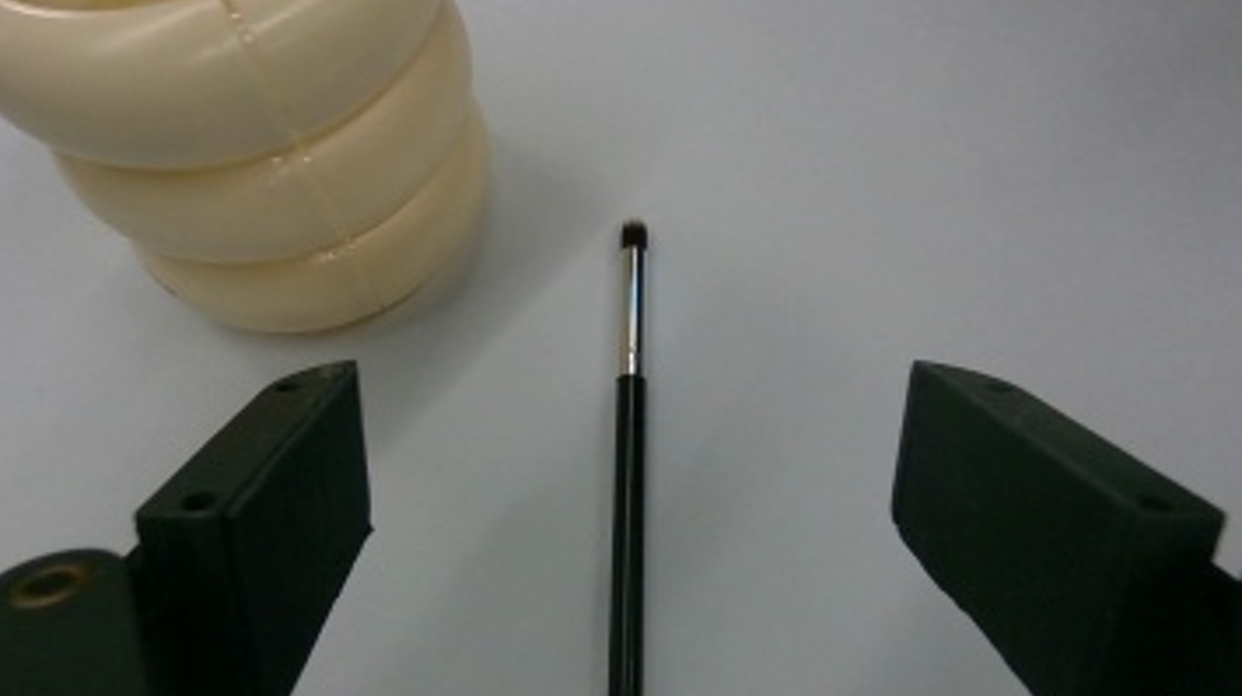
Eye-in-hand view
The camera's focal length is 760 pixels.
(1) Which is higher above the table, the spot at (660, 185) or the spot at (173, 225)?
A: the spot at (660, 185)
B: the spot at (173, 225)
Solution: B
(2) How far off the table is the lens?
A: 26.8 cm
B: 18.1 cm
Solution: B
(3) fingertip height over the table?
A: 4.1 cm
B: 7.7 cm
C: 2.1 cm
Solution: B
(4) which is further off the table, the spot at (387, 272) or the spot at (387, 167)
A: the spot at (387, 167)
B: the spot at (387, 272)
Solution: A
